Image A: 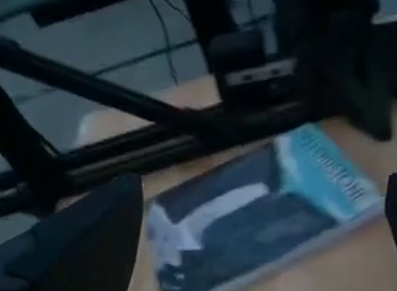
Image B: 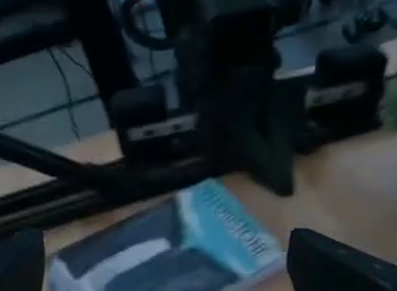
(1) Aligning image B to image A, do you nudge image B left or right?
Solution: right
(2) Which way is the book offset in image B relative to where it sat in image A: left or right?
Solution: left
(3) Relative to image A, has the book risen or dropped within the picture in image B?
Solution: dropped
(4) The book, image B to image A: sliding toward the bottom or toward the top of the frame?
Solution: toward the top
